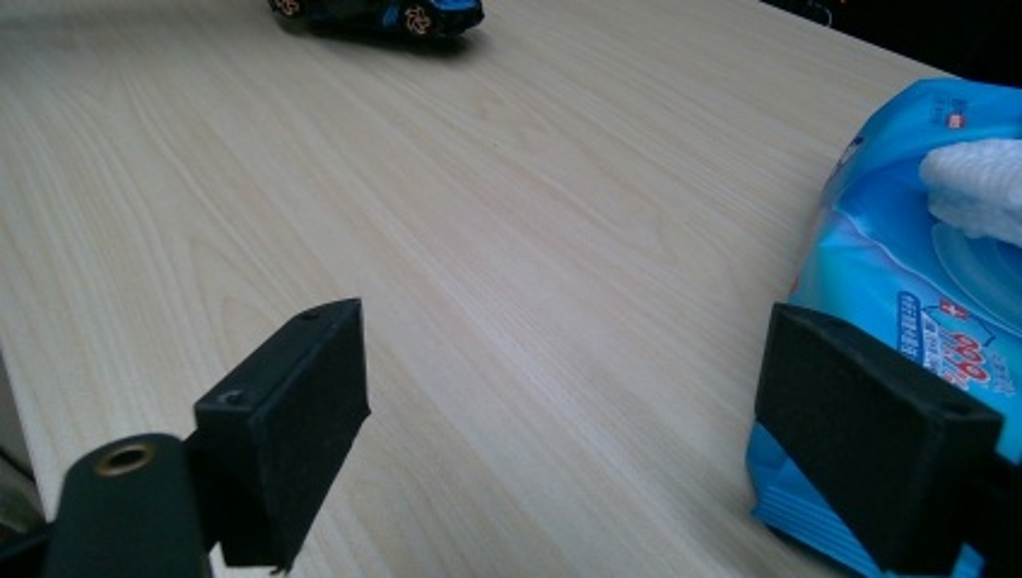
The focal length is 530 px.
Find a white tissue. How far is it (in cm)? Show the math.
Location: (977, 184)
Endpoints: (971, 143), (971, 234)
Size in pixels = 234 − 143 = 91 px
Real size ≈ 2.8 cm
Depth = focal length × real size / size in pixels = 530 × 2.8 / 91 = 16.3 cm
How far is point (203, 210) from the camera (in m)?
0.234
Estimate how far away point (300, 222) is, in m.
0.235
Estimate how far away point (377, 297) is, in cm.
20.8
